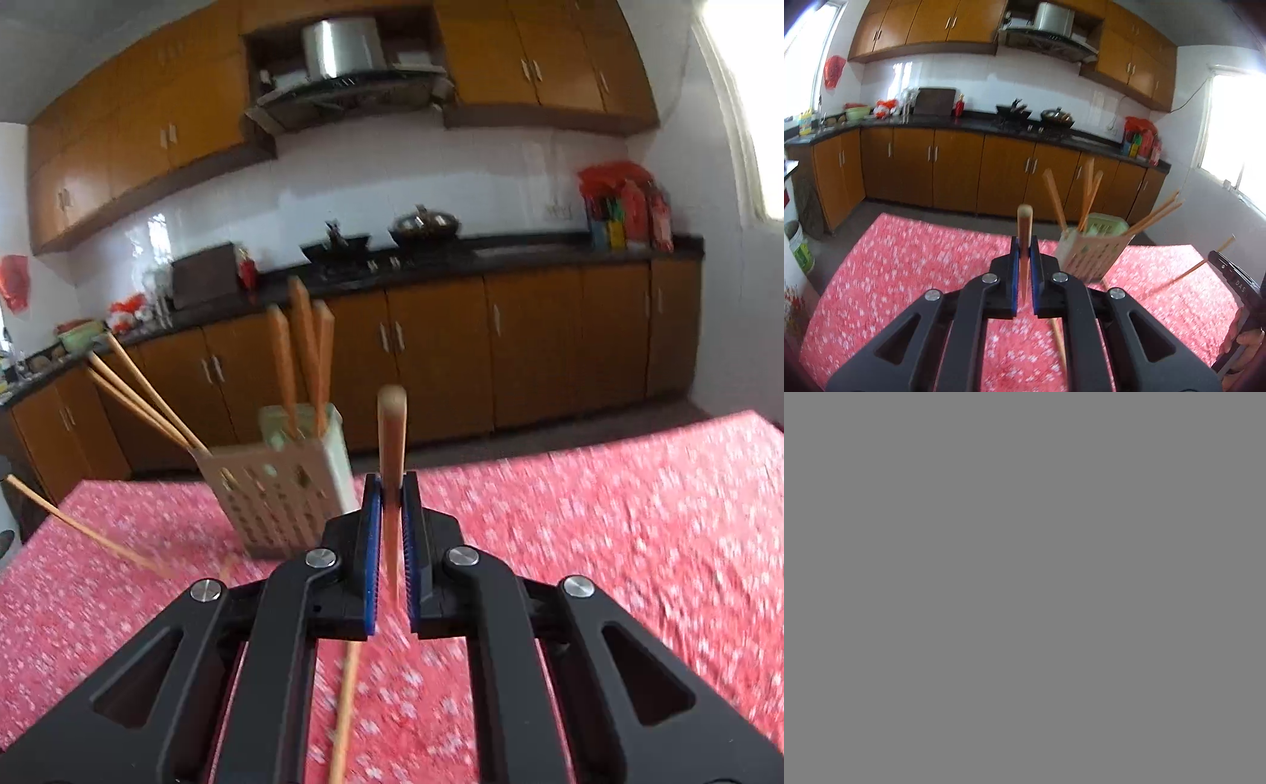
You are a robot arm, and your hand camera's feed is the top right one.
Prompt: How far is the wooden chopstick at [1024, 229] from where the picture was taken?
A) 0.10 metres
B) 0.05 metres
C) 0.01 metres
D) 0.03 metres
Response: A

Prompt: Which would the camera see as farther away: the surface at [878, 108] or the perforated beige utensil holder at [1091, 257]?
A) the surface at [878, 108]
B) the perforated beige utensil holder at [1091, 257]
Response: A

Prompt: Compare the surface at [901, 213] with the red floral tablecloth at [904, 271]: which one is closer to the camera?
A) the surface at [901, 213]
B) the red floral tablecloth at [904, 271]
Response: B

Prompt: What's the distance between the wooden chopstick at [1024, 229] and the red floral tablecloth at [904, 271]?
A) 0.21 metres
B) 0.47 metres
C) 0.32 metres
D) 0.15 metres
Response: C

Prompt: Can you tell how far the surface at [1130, 66] is from the camera?
A) 1.24 metres
B) 0.84 metres
Response: A

Prompt: For the log: distance between the surface at [1164, 282] and the perforated beige utensil holder at [1091, 257]?
A) 0.31 metres
B) 0.51 metres
Response: A

